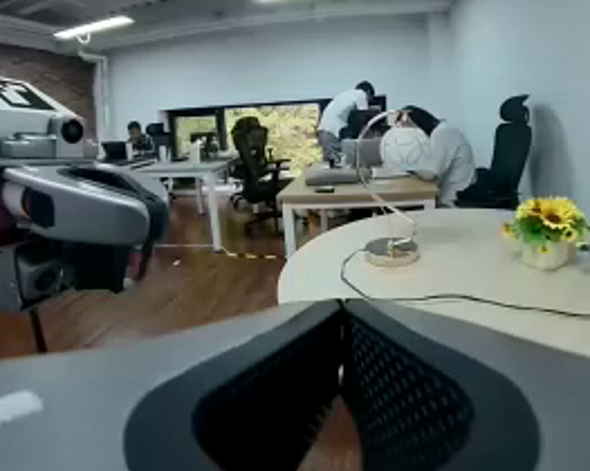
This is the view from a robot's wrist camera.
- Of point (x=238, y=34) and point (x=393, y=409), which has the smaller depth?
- Point (x=393, y=409).
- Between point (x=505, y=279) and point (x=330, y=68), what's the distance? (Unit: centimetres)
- Looks like 393.9 cm.
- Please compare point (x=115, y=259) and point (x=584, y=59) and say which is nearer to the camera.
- point (x=115, y=259)
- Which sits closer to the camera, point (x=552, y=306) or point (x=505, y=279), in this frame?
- Point (x=552, y=306) is the nearer one.
